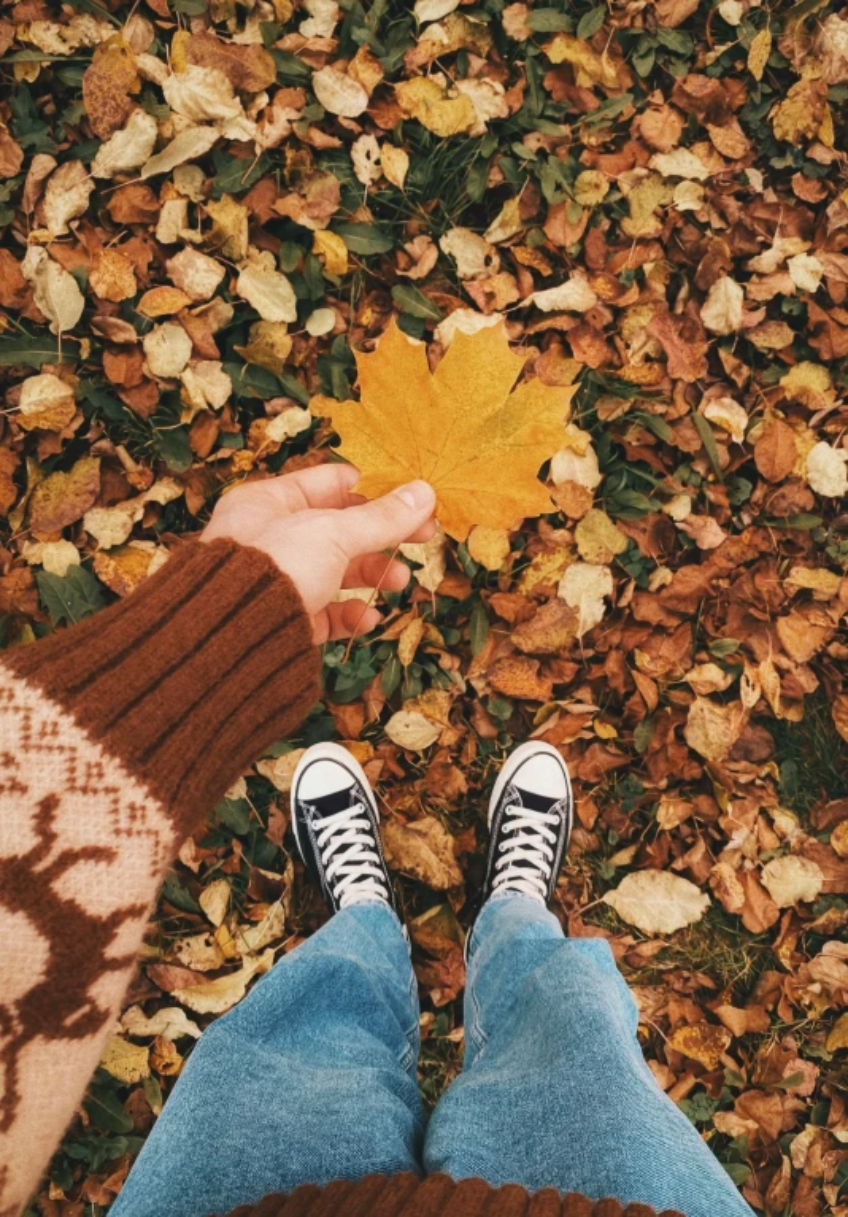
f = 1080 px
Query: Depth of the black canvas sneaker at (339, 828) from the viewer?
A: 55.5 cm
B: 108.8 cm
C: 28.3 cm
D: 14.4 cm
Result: B: 108.8 cm
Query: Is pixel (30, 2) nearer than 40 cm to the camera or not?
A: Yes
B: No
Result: B: No
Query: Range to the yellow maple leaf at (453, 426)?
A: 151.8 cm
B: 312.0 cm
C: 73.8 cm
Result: C: 73.8 cm
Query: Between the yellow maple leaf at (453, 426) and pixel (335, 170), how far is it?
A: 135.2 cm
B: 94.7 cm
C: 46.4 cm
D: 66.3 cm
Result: C: 46.4 cm
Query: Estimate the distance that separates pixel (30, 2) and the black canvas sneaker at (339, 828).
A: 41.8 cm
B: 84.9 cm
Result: B: 84.9 cm
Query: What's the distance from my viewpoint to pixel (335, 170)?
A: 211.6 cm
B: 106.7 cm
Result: B: 106.7 cm
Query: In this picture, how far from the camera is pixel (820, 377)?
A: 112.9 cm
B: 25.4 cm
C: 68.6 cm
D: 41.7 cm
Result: A: 112.9 cm
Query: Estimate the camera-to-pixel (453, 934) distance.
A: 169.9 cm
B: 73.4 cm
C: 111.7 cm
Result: C: 111.7 cm
